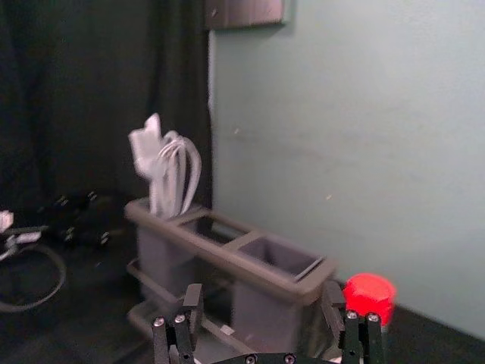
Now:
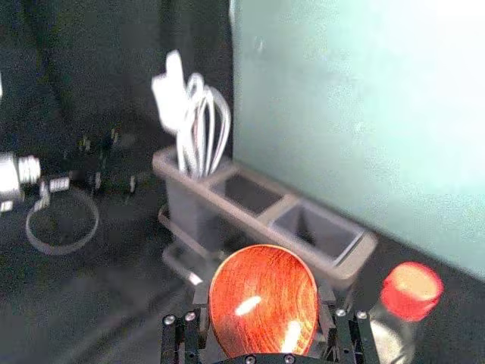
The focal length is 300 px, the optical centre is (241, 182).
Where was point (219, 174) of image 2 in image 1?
[189, 214]
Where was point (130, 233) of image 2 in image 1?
[97, 294]
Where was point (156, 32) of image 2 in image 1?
[143, 117]
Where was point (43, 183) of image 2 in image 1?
[12, 235]
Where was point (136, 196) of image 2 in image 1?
[109, 259]
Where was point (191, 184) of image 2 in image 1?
[161, 222]
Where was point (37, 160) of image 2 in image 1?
[12, 213]
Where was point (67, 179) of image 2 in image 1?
[37, 233]
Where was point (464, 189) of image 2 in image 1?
[436, 252]
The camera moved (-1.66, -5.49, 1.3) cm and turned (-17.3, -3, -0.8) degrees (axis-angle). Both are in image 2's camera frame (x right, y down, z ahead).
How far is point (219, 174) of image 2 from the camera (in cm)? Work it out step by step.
In image 1: (189, 214)
Lens distortion: small
Corrected for the turn = (189, 214) rotated by (17.3, 3, 0.8) degrees = (205, 122)
Parallax in y = 122 - 174 = -52 px
Pixels from centre = 122 - 182 = -60 px
Depth = (focal length * move down - pixels from centre * move ahead) / parallax = (300 * (-5.49) - (-60) * 1.3) / (-52) = (-1647 - (-78)) / (-52) = -1569 / (-52) = 30.2 cm
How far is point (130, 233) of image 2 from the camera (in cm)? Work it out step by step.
In image 1: (97, 294)
Lens distortion: small
Corrected for the turn = (97, 294) rotated by (17.3, 3, 0.8) degrees = (123, 196)
Parallax in y = 196 - 233 = -37 px
Pixels from centre = 196 - 182 = 14 px
Depth = (focal length * move down - pixels from centre * move ahead) / parallax = (300 * (-5.49) - 14 * 1.3) / (-37) = (-1647 - 18.2) / (-37) = -1665.2 / (-37) = 45.0 cm
